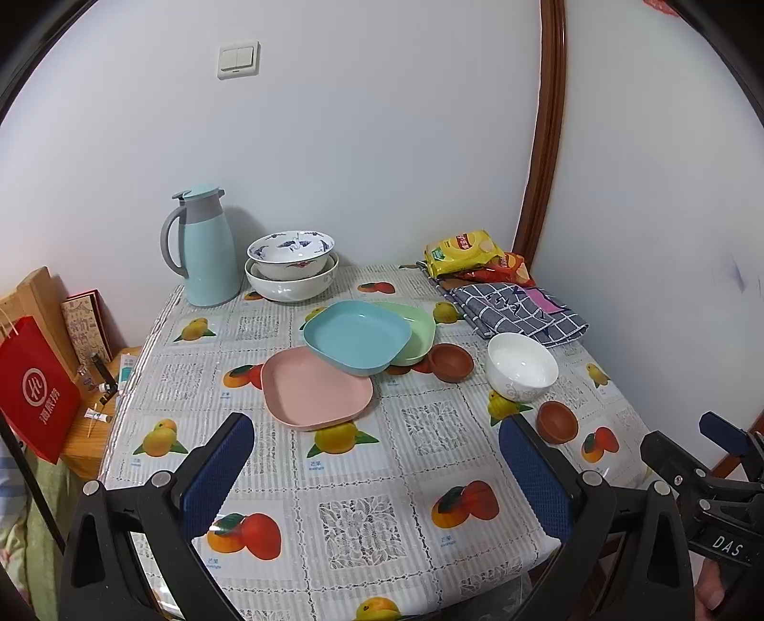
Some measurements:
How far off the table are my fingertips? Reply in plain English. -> I'd estimate 20.9 cm.
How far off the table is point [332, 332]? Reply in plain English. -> It's 3.7 cm up.
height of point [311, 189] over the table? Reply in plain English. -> It's 19.2 cm up.
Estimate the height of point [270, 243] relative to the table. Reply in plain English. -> It's 8.3 cm up.
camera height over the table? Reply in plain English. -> The camera is at 31.6 cm.
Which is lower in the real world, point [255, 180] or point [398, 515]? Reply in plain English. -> It's point [398, 515].
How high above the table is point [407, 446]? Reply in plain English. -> Its height is 0.0 cm.
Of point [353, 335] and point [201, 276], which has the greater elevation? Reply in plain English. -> It's point [201, 276].
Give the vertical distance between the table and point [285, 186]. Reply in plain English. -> Its height is 20.2 cm.
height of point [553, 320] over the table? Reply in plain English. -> Its height is 3.5 cm.
